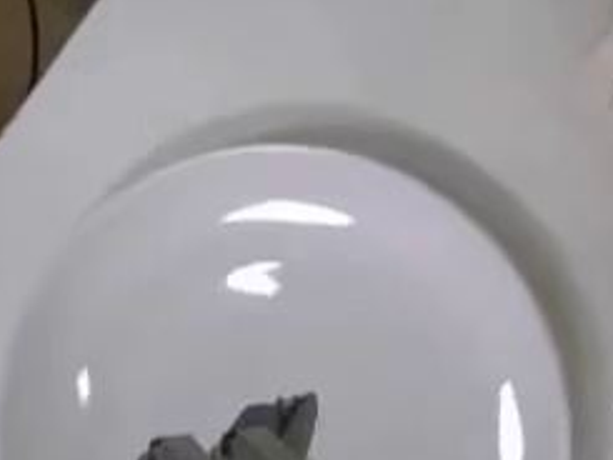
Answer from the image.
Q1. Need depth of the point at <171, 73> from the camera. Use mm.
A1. It's about 482mm away.

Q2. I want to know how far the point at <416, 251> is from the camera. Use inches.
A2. About 17.5in from the camera.

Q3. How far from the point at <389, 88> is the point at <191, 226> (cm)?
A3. It comes to 13.3cm.

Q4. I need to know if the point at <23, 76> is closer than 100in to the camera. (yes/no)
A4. Yes.

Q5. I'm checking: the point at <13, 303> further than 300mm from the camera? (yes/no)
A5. Yes.

